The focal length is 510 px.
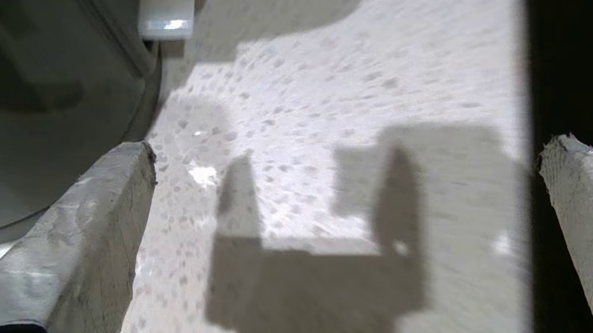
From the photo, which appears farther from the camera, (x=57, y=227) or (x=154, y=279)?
(x=154, y=279)

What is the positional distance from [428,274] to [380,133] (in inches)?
2.56

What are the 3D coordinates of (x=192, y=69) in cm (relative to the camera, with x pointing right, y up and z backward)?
(-4.8, 4.5, -23.7)

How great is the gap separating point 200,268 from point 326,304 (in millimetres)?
53

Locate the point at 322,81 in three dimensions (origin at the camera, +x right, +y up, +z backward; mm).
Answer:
(12, 39, -237)

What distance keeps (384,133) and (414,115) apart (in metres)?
0.017

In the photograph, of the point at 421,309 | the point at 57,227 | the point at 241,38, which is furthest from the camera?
the point at 241,38

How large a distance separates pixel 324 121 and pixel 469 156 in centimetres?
6.6

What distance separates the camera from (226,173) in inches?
8.74

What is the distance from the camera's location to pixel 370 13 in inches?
9.80

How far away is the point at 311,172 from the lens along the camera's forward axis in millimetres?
223

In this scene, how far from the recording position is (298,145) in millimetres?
227

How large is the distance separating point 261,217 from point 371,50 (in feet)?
0.312

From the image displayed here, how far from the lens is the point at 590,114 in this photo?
0.759ft

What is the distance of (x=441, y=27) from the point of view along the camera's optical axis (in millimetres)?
247

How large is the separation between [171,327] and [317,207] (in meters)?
0.077

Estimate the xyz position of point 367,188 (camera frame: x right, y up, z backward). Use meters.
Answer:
(0.031, -0.010, -0.221)

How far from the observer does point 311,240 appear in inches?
8.41

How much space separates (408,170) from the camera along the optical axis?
22.4 centimetres

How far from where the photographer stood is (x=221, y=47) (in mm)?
241

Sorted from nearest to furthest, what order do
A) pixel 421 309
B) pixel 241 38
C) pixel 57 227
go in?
1. pixel 57 227
2. pixel 421 309
3. pixel 241 38
